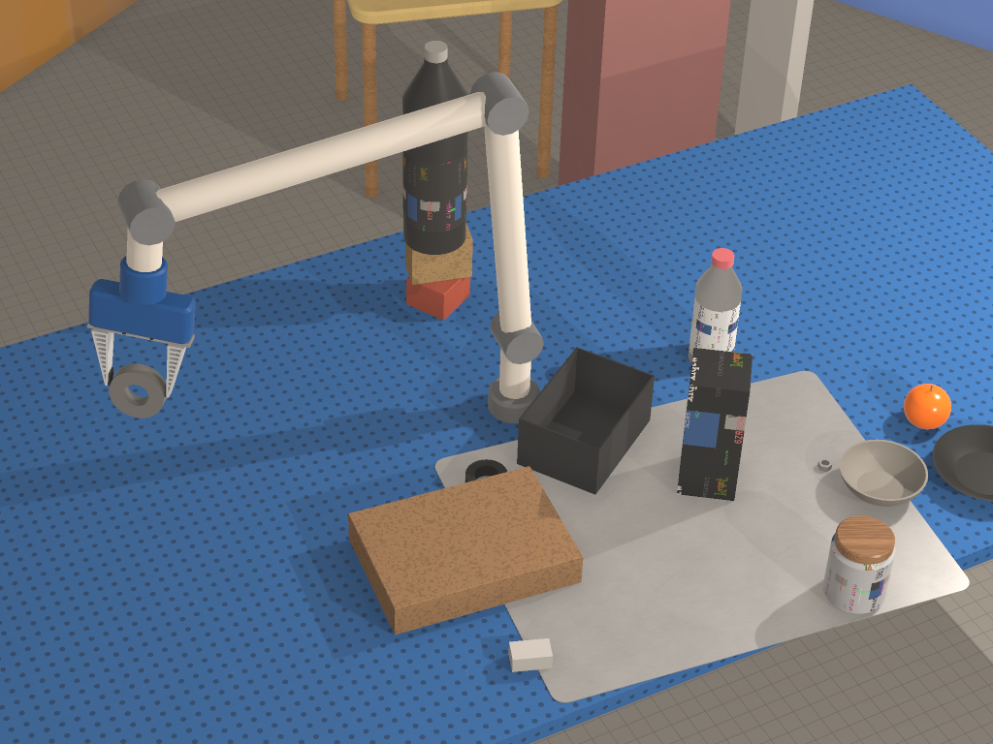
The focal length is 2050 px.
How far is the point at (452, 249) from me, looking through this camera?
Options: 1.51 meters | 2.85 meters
2.85 meters

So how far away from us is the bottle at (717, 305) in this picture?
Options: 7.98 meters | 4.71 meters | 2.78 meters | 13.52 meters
2.78 meters

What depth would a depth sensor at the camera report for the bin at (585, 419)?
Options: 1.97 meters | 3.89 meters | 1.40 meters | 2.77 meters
2.77 meters

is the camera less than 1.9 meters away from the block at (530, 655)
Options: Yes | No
No

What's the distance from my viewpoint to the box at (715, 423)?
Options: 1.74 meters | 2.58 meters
2.58 meters

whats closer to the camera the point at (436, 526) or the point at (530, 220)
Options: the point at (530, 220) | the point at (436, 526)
the point at (436, 526)

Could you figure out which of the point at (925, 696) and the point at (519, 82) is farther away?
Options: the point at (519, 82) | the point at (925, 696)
the point at (519, 82)

